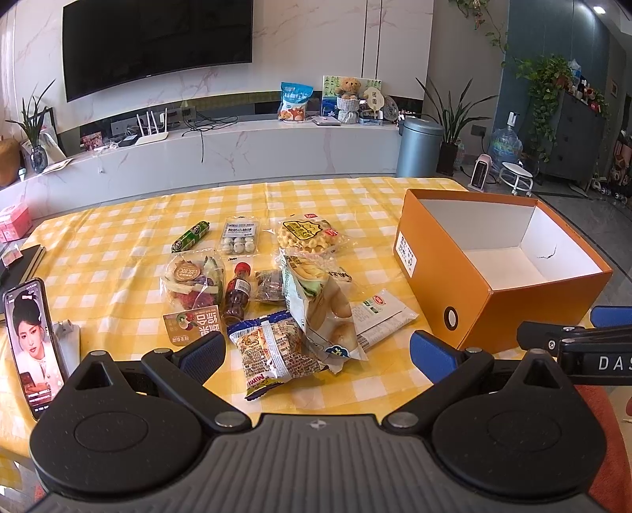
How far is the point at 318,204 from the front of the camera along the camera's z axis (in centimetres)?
57.1

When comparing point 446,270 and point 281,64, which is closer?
point 446,270

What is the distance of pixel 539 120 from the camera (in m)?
1.77

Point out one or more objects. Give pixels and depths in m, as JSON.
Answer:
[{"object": "yellow checked tablecloth", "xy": [118, 252], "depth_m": 0.429}, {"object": "green sausage", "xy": [189, 236], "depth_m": 0.440}, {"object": "small bottle", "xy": [237, 294], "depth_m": 0.350}, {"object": "peanut bag", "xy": [272, 351], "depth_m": 0.276}, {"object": "white packet", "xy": [379, 315], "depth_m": 0.354}, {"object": "TV console", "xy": [237, 154], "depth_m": 1.499}]

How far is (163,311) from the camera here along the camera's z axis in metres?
0.34

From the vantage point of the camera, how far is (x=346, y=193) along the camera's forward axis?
2.017ft

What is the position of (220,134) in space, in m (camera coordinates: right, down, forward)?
(-0.517, -0.699, 1.408)

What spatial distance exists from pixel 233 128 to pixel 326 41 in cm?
78.5

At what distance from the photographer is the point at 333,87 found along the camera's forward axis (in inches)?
61.62

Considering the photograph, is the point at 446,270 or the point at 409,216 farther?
the point at 409,216

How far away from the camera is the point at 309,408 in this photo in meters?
0.27

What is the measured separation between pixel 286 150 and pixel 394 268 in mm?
1334

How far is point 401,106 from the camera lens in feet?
5.72

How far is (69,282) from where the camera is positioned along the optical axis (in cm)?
36.2

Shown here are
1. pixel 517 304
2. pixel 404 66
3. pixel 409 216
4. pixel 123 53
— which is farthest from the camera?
pixel 404 66

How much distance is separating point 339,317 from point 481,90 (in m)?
2.38

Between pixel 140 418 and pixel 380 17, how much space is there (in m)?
2.08

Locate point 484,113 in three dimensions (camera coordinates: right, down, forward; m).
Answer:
(1.341, -1.222, 1.867)
